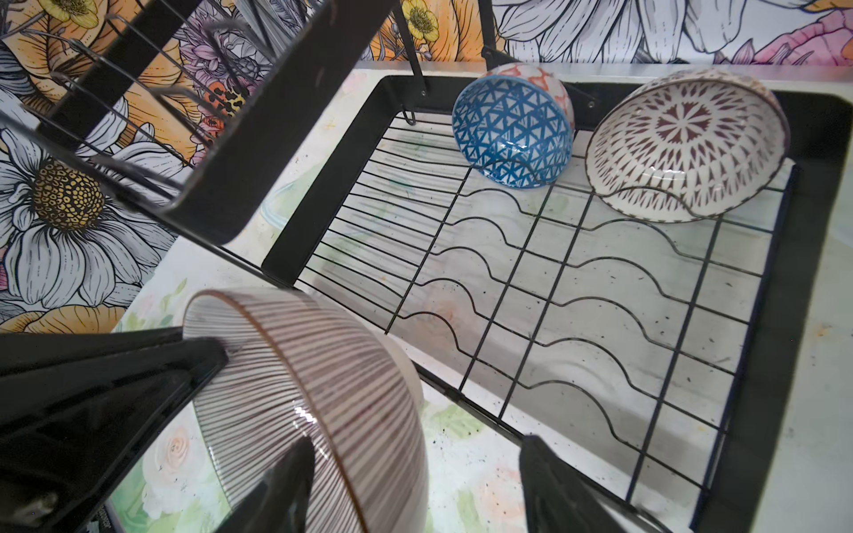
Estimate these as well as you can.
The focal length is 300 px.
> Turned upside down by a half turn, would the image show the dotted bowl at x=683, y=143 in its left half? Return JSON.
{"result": "yes"}
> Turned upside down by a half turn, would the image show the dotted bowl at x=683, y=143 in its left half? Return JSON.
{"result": "yes"}
